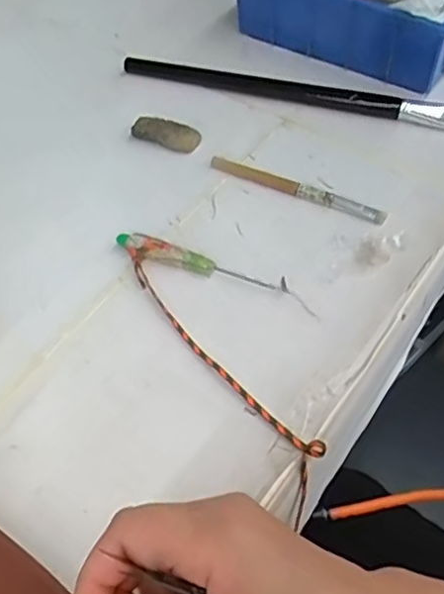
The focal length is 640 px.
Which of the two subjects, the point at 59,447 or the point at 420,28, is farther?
the point at 420,28

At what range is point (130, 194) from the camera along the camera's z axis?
448 millimetres

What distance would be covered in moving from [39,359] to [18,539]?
10.2 centimetres

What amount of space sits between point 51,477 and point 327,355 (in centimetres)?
16.2

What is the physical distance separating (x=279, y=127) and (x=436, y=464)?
1068 mm

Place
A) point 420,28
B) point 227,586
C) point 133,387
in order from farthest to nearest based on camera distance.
point 420,28 > point 133,387 > point 227,586

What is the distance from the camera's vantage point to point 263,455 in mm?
333

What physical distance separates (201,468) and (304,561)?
10.2 cm

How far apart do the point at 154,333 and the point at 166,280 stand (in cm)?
3.9

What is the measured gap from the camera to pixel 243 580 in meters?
0.227

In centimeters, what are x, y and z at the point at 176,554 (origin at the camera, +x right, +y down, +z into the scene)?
(-1.6, 9.2, 23.3)

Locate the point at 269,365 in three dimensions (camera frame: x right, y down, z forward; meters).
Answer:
(0.027, 0.038, 0.361)

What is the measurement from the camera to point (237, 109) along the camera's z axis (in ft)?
1.669

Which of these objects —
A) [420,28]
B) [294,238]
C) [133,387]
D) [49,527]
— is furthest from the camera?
[420,28]

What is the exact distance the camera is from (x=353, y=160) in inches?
19.12

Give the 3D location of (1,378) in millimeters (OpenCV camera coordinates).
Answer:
(-127, 47, 371)

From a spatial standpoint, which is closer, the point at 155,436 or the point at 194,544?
the point at 194,544

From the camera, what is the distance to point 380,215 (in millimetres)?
426

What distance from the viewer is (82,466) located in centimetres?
33.9

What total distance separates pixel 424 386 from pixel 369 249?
0.942 meters

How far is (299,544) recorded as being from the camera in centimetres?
25.3

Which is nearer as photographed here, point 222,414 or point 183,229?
point 222,414

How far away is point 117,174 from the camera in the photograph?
1.527 ft
